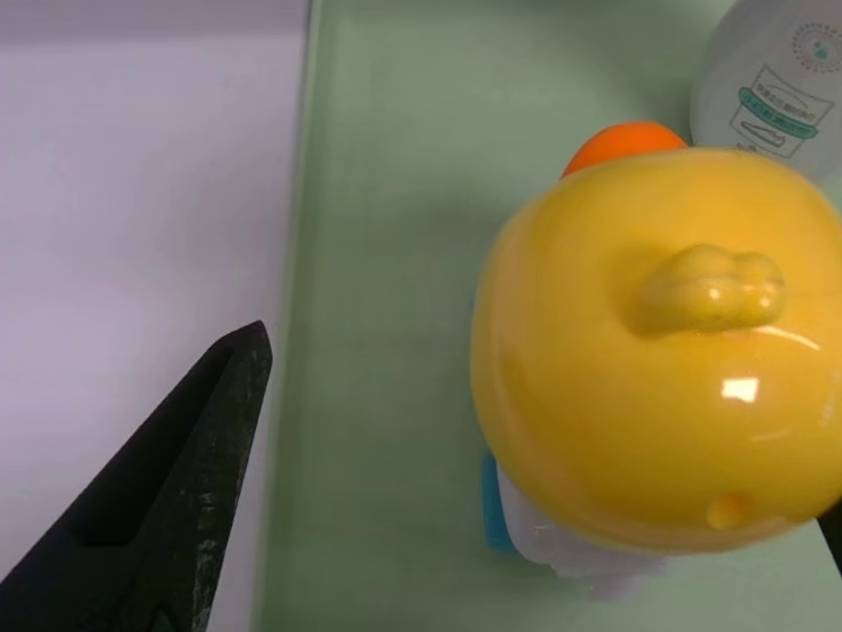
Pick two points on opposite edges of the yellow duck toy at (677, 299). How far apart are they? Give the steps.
Actual span ~ 4.5 cm
Edges: (677, 141), (677, 552)
Apparent span = 552 - 141 = 411 px
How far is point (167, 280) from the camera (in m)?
0.20
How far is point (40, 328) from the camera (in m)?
0.20
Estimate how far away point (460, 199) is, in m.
0.19
